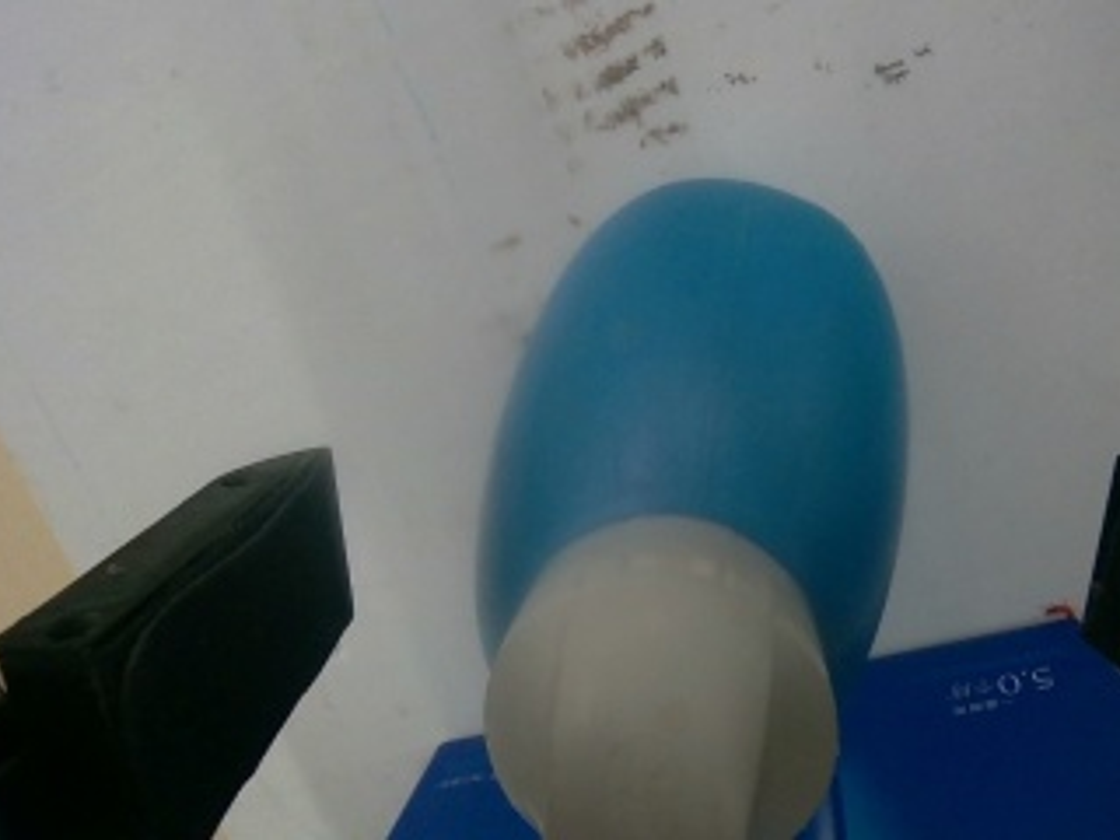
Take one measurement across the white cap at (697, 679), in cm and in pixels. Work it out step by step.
True size ~ 3.1 cm
Opposite edges: (491, 679), (827, 679)
Apparent size = 827 - 491 = 336 px
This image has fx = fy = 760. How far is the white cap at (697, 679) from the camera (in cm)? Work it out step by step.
Distance from the camera = focal length * true size / apparent size = 760 * 3.1 / 336 = 7.0 cm
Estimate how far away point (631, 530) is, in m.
0.07
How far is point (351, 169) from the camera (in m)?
0.24
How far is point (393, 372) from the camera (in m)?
0.26
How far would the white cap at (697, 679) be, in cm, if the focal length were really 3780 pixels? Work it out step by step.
Distance from the camera = focal length * true size / apparent size = 3780 * 3.1 / 336 = 34.9 cm
